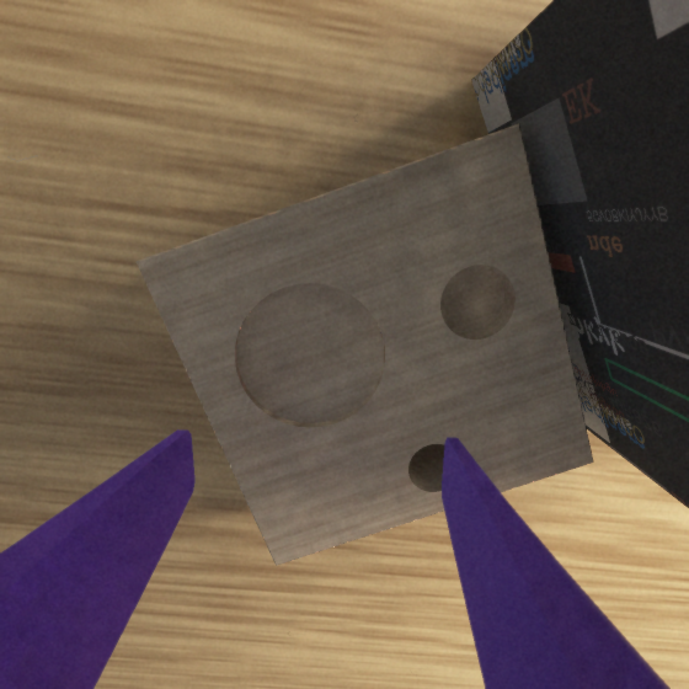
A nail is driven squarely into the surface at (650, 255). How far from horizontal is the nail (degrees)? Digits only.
0
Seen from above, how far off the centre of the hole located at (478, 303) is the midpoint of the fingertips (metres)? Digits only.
0.06
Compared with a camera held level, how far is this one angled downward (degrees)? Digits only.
75
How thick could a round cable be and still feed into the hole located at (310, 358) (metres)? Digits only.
0.04
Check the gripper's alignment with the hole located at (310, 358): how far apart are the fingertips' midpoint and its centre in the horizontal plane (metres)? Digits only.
0.02
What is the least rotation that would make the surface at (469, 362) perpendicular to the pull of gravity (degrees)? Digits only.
0
